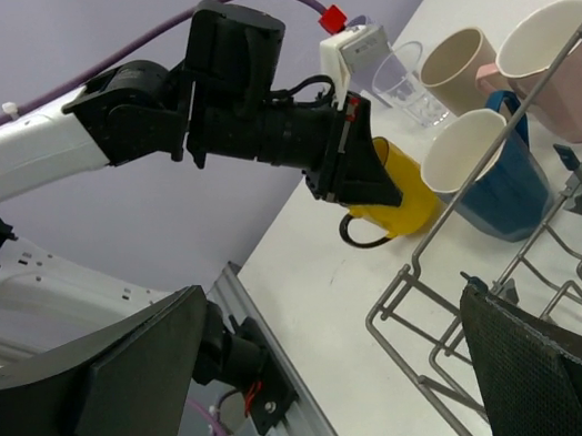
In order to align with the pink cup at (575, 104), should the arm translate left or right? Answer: Hmm, right.
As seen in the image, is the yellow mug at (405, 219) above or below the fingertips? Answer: In the image, the yellow mug at (405, 219) is above the fingertips.
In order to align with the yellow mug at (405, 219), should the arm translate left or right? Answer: Hmm, right.
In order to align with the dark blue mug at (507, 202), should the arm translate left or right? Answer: Hmm, right.
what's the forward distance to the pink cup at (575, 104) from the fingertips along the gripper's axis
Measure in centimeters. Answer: About 23.1 cm, forward only.
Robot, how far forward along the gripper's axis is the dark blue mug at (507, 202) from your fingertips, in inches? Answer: Around 6.5 in to go.
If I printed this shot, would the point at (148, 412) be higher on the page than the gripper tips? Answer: No.
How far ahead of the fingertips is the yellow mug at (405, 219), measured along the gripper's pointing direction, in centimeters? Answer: Approx. 23.1 cm.
